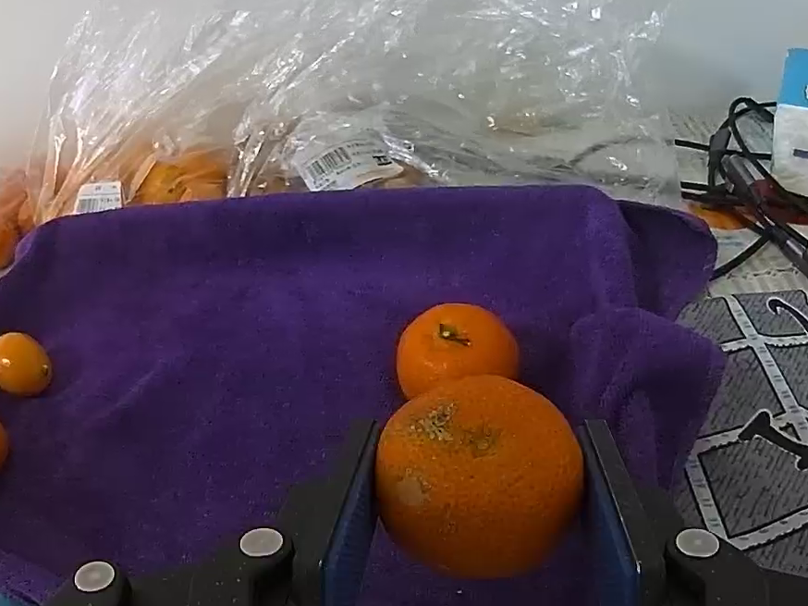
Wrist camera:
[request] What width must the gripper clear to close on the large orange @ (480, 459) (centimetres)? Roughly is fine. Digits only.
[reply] 4
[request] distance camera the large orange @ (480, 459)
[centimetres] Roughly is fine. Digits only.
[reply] 10
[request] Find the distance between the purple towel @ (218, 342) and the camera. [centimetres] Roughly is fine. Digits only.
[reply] 24
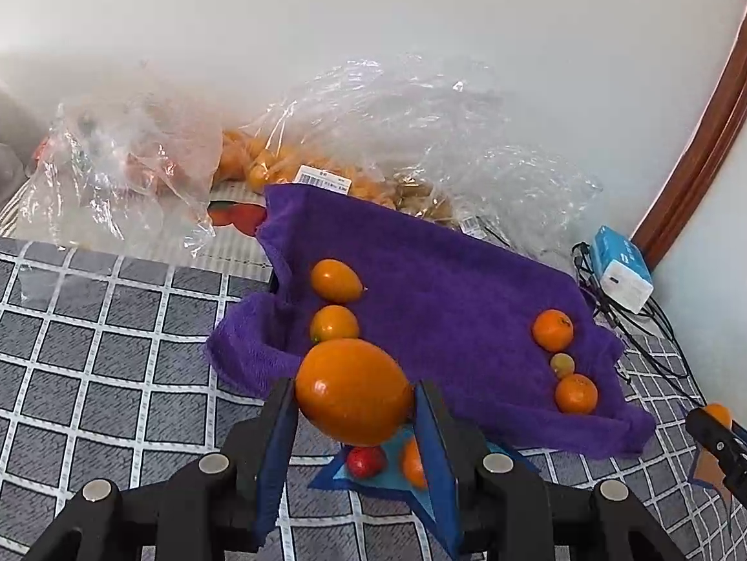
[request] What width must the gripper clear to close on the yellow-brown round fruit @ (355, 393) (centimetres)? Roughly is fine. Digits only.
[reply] 3
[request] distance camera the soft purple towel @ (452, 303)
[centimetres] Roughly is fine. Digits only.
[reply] 36
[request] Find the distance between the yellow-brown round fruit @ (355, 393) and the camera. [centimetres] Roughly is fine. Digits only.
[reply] 11
